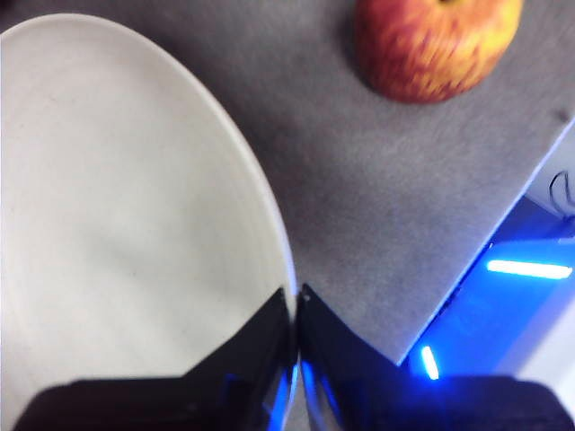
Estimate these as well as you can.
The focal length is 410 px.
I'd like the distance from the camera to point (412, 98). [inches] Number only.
7.6
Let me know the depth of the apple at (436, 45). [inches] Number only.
6.4
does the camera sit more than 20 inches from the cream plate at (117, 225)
no
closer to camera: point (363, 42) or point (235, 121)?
point (363, 42)
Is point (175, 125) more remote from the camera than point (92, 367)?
no
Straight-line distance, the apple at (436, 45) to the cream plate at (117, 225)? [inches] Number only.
6.1
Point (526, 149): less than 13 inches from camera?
yes
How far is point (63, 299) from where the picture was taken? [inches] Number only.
8.0
